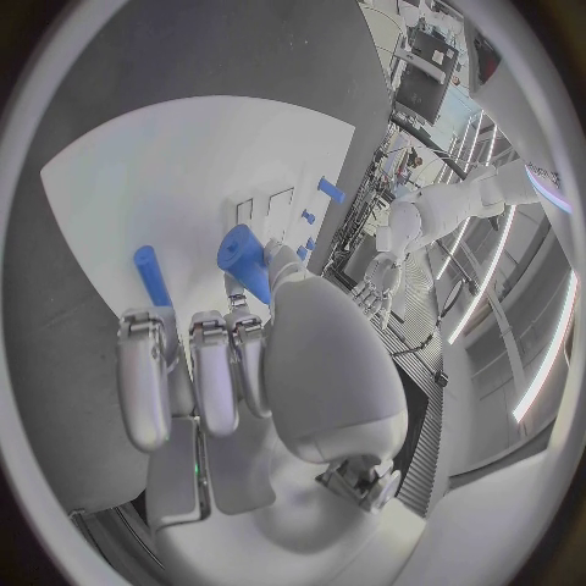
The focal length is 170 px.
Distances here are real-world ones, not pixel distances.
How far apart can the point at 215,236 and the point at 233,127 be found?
7.5 cm

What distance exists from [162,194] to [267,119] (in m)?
0.10

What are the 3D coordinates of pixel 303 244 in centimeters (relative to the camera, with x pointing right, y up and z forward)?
(3.2, 7.8, 33.5)

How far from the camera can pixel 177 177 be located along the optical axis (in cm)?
8.1

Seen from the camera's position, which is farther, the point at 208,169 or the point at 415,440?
the point at 415,440

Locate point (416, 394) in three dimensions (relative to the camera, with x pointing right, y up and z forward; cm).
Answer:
(112.8, -72.1, 107.2)

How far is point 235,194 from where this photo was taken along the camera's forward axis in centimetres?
12.9

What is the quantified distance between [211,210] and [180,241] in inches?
1.25

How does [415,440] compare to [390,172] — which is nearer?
[390,172]

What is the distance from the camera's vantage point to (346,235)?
749 millimetres

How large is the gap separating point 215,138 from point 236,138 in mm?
18

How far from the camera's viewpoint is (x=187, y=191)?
92mm

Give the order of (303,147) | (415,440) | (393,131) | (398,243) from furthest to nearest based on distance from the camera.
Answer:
(415,440)
(393,131)
(398,243)
(303,147)

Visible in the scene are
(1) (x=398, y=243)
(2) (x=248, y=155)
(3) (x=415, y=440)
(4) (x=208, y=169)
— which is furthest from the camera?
(3) (x=415, y=440)

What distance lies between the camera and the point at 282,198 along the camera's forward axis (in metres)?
0.16

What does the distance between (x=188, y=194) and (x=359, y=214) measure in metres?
0.77

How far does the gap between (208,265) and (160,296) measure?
5.6 cm

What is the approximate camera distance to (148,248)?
8.3 cm

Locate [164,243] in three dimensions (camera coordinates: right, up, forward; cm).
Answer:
(-8.8, 2.8, 9.6)

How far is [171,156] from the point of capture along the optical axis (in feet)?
0.23

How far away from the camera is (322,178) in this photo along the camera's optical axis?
0.23 meters

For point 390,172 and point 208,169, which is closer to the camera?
point 208,169

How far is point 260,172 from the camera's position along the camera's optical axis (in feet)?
0.45
